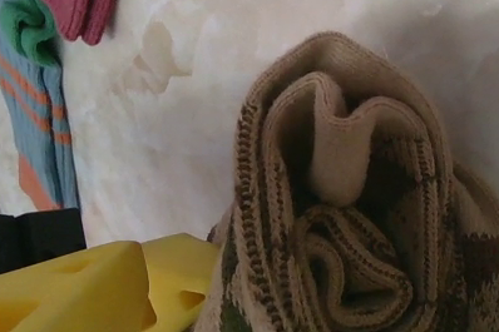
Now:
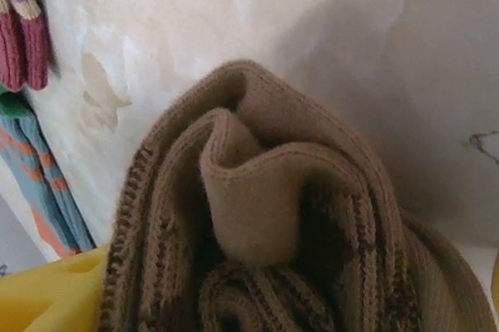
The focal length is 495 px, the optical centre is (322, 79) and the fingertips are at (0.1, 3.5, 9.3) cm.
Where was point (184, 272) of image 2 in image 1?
[291, 210]
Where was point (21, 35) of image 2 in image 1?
out of view
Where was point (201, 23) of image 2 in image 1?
[302, 18]
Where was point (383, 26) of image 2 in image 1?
[481, 54]
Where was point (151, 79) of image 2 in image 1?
[224, 57]
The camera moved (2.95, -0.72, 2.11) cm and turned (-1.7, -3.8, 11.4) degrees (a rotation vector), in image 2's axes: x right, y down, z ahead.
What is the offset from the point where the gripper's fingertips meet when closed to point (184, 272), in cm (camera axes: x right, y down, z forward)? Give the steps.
Same point in image 1: (291, 210)
Lens distortion: small
With the camera's turn undone = (291, 210) rotated by (1.7, 3.8, -11.4) degrees = (349, 195)
Disparity in x = 349 − 184 = 165 px
Pixels from centre = 349 − 322 = 27 px
Depth = (focal length × move right − pixels from centre × move ahead) / disparity = (495 × 2.95 − 27 × 2.11) / 165 = (1460.25 − 56.97) / 165 = 1403.28 / 165 = 8.5 cm
Right of the camera = (x − centre x) × depth / focal length = (184 − 322) × 8.5 / 495 = -2.4 cm
Down from the camera = (y − centre y) × depth / focal length = (272 − 79) × 8.5 / 495 = 3.3 cm
From the fingertips = (right, down, depth) − fingertips = (-2.4, 3.3, 8.5) − (0.1, 3.5, 9.3) = (-2.5, -0.2, -0.8) cm
Would closing now pinch that exact spot? maybe
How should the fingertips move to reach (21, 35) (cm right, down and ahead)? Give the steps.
Same point in image 1: out of view, so can't triangulate
Depth by eye ≈ 19.2 cm
Right of the camera = (x − centre x) × depth / focal length = (21 − 322) × 19.2 / 495 = -11.7 cm
Down from the camera = (y − centre y) × depth / focal length = (35 − 79) × 19.2 / 495 = -1.7 cm
From the fingertips = (right, down, depth) − fingertips = (-11.7, -1.7, 19.2) − (0.1, 3.5, 9.3) = (-11.8, -5.2, 9.9) cm
Would closing now pinch that exact spot? no
